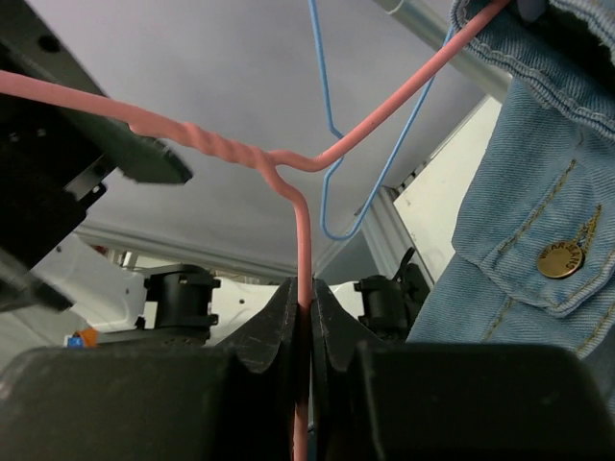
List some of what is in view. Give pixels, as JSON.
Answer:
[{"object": "pink wire", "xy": [303, 230]}]

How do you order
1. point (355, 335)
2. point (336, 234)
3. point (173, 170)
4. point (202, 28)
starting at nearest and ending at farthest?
point (355, 335) < point (173, 170) < point (202, 28) < point (336, 234)

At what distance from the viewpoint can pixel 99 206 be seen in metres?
0.660

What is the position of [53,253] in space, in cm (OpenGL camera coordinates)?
(-22.1, -2.1, -32.9)

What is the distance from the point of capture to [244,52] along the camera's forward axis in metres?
0.514

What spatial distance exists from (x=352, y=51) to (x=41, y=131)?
0.462m

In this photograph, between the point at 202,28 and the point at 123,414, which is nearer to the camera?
the point at 123,414

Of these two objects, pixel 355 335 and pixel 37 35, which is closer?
pixel 355 335

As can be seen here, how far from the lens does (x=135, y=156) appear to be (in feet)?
0.500

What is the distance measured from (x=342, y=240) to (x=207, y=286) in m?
0.433

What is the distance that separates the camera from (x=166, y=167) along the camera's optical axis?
142mm

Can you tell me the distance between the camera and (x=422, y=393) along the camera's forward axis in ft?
0.101

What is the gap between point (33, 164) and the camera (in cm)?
17.5

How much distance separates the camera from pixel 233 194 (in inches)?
27.09

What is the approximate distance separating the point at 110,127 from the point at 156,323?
33.3 cm

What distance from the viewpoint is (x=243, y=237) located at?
779 millimetres

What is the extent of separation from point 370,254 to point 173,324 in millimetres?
431

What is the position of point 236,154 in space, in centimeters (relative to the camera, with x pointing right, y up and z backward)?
(-1.7, 1.9, -9.3)
